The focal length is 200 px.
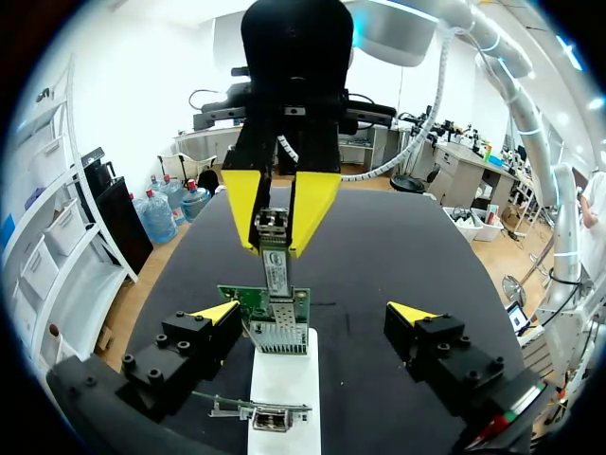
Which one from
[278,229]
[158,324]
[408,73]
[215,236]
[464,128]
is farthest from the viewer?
[464,128]

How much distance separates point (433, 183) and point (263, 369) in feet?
6.87

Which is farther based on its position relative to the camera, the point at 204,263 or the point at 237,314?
the point at 204,263

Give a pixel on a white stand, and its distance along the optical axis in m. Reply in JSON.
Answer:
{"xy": [285, 379], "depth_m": 0.189}

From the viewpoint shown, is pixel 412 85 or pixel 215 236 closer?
pixel 215 236

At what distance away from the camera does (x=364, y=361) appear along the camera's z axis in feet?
0.69

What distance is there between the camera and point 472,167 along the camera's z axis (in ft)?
4.38

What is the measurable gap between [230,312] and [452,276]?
1.284ft

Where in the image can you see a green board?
[241,299]

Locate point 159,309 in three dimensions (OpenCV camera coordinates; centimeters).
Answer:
(-25.7, 13.1, 24.3)

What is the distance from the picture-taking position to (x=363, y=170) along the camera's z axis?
8.800 ft

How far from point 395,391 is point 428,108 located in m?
2.31

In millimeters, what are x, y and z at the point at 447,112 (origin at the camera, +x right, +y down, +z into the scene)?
(1959, -1735, 2006)

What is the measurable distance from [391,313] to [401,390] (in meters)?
0.19

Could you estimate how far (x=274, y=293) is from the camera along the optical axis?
0.13 meters

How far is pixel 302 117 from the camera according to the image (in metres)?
0.12

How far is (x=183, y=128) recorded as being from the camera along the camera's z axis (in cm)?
206.7

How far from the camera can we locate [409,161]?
210.3cm

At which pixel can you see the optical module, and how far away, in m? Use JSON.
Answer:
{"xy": [277, 277], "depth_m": 0.114}

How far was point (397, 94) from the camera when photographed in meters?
2.08
